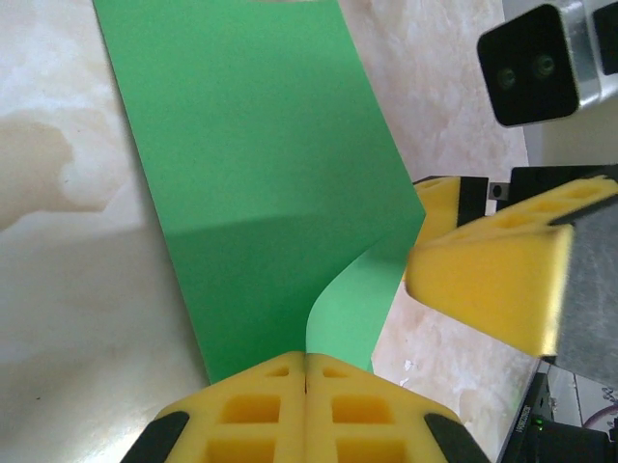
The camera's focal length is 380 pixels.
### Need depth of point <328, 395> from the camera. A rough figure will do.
Roughly 7 centimeters

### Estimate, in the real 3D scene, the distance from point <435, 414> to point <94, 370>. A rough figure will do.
Roughly 9 centimeters

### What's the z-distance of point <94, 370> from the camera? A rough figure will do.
Roughly 10 centimeters

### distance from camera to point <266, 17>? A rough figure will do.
Roughly 14 centimeters

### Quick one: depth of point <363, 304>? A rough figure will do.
Roughly 14 centimeters

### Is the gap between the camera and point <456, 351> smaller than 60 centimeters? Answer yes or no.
Yes

